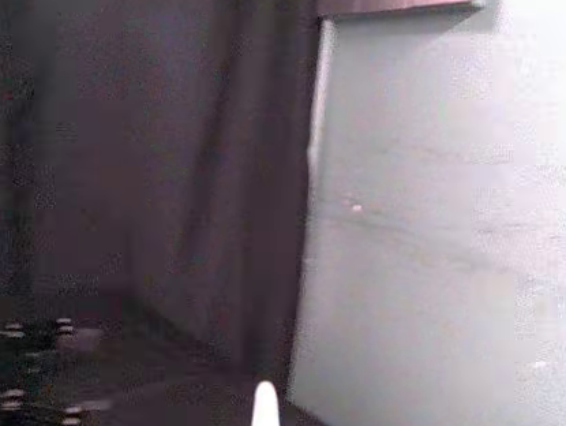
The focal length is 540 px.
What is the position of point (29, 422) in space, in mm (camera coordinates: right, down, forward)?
(-179, 148, 352)

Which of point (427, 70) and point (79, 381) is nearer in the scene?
point (79, 381)

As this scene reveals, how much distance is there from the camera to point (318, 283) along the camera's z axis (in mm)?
973

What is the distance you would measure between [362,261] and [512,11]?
411 millimetres

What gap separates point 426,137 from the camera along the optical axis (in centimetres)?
81.7

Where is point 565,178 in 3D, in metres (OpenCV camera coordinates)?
(0.341, -0.041, 0.690)

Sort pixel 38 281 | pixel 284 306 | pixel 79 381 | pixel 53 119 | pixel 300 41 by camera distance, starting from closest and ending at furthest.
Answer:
pixel 79 381 → pixel 53 119 → pixel 38 281 → pixel 300 41 → pixel 284 306

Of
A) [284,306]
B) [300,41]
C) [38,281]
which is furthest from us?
[284,306]

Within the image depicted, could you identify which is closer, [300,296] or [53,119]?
[53,119]

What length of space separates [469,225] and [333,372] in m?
0.362

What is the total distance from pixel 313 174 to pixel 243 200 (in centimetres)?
13.0

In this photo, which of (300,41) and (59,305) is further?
(300,41)

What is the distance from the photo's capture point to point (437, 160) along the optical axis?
31.74 inches

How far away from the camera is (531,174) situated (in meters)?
0.718

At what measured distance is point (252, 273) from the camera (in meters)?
0.971

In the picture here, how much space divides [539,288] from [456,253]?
119 millimetres

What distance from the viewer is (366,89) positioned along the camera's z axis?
886mm

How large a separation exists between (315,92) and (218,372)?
508 mm

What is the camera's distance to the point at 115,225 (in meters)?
0.879

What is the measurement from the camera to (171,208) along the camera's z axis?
911 mm

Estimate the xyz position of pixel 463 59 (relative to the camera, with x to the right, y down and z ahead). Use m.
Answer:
(0.242, -0.207, 0.772)

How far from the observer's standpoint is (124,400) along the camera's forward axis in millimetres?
563

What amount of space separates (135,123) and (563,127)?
59.5 cm
